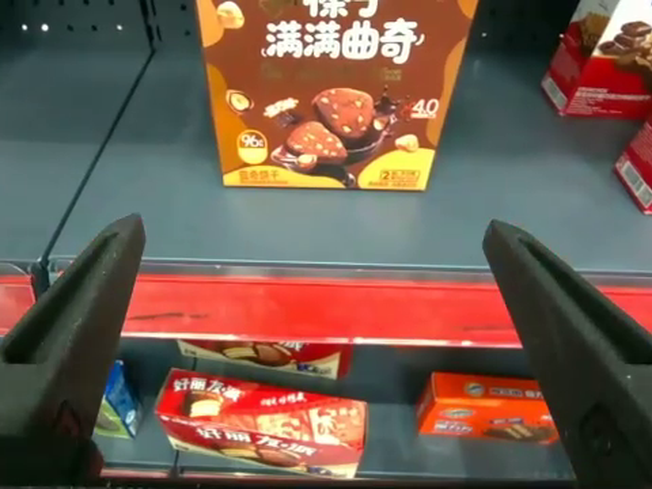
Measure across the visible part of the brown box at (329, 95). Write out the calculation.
Real size ≈ 13.4 cm
Opposite edges: (211, 95), (450, 95)
Size in the image = 450 − 211 = 239 px
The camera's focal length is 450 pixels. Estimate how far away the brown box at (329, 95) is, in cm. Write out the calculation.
Distance from the camera = focal length × real size / size in the image = 450 × 13.4 / 239 = 25.2 cm
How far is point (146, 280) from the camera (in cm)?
25.9
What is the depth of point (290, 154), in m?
0.282
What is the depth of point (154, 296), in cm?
26.2
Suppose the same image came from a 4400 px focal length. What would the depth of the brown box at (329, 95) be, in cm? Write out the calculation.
Distance from the camera = focal length × real size / size in the image = 4400 × 13.4 / 239 = 246.7 cm
